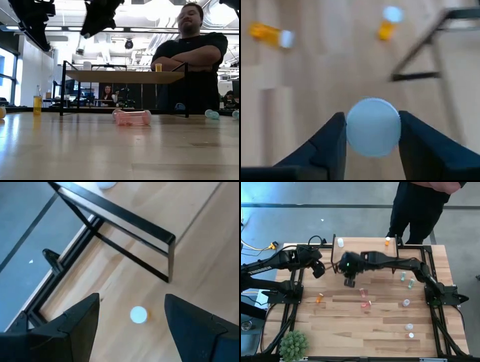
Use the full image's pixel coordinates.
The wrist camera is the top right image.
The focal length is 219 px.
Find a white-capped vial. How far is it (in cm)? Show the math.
Location: (373, 126)
Endpoints: (373, 97), (373, 156)
Size in the image = 156 − 97 = 59 px
True size ≈ 2.7 cm
Distance = focal length × true size / size in the image = 219 × 2.7 / 59 = 10.0 cm
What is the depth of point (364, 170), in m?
0.309
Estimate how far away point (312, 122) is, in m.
0.320
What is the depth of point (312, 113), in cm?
32.4
